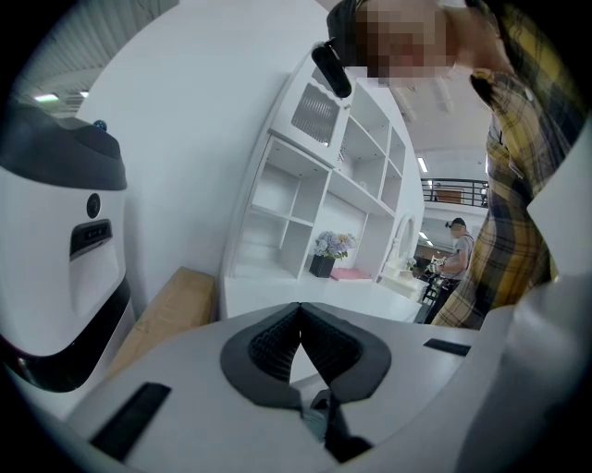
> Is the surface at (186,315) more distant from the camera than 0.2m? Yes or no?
yes
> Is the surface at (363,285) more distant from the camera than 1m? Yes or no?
no
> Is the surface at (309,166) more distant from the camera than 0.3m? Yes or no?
yes
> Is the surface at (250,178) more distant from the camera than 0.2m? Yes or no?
yes
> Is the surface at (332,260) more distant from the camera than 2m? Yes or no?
no
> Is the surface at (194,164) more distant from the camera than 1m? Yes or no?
no
